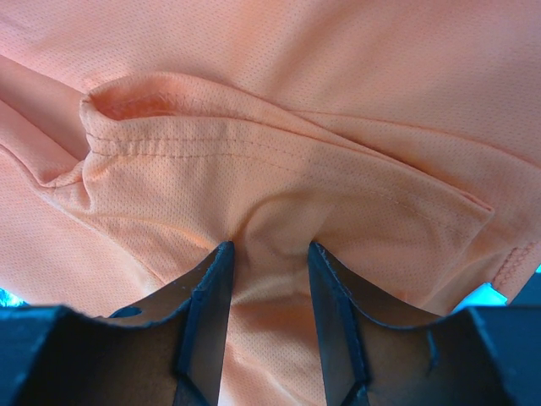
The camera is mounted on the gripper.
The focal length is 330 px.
Query: Along the viewing direction, how far away is the point at (472, 49)?
Result: 12.1 centimeters
Query: Along the viewing direction, how far away is the point at (158, 222)?
Result: 14.4 centimeters
Query: Along the viewing direction, how far away is the point at (463, 51)?
Result: 12.2 centimeters
Query: Along the viewing direction, how far away is the point at (322, 345)?
Result: 11.3 centimeters
Query: Along the viewing direction, how far away is the point at (425, 254)?
Result: 13.7 centimeters
